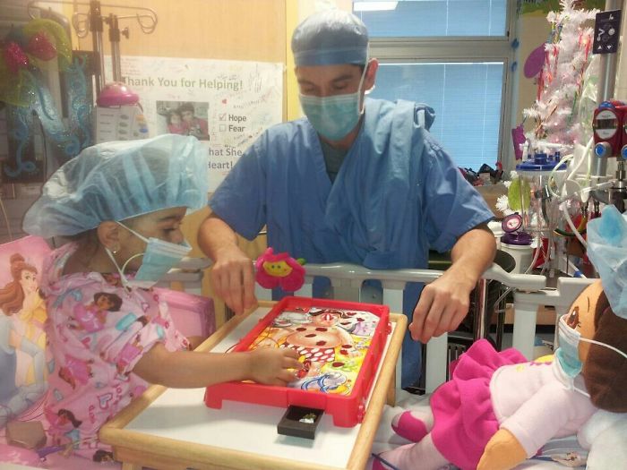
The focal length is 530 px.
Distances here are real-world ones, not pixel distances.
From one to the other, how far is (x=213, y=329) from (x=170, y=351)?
573 millimetres

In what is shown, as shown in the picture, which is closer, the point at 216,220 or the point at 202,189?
the point at 202,189

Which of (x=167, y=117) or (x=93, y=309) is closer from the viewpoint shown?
(x=93, y=309)

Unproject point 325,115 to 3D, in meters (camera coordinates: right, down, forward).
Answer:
(0.04, -0.35, 1.55)

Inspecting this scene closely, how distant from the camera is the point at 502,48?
174 inches

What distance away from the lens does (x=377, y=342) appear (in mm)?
1128

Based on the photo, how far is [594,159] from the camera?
2.06m

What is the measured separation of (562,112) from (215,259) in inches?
82.9

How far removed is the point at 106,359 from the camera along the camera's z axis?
106 cm

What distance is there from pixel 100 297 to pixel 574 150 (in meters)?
2.02

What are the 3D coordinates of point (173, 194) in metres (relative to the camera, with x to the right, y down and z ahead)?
(-0.29, -0.08, 1.09)

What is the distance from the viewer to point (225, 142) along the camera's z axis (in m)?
2.52

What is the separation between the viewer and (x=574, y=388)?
3.19 ft

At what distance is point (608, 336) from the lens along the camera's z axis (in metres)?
0.90

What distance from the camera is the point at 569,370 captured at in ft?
3.22

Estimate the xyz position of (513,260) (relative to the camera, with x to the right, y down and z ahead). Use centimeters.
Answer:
(92, 12, 246)

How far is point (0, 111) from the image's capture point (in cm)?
116

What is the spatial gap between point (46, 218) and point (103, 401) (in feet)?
1.35

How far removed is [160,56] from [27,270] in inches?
54.0

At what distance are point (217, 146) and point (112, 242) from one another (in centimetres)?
147

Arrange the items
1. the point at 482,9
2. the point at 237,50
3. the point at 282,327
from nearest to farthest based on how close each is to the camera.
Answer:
1. the point at 282,327
2. the point at 237,50
3. the point at 482,9

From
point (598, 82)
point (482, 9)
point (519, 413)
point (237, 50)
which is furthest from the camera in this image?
point (482, 9)

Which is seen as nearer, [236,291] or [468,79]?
[236,291]
